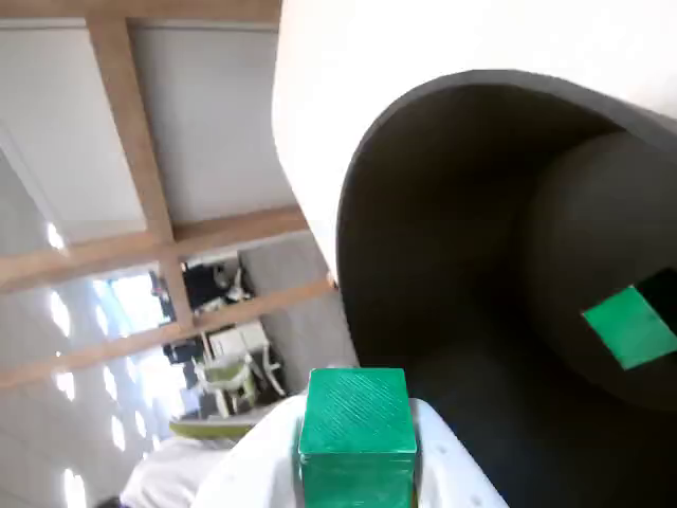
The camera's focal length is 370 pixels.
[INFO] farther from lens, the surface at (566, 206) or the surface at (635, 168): the surface at (566, 206)
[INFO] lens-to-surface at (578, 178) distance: 14.8cm
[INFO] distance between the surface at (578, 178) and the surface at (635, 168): 2.0cm
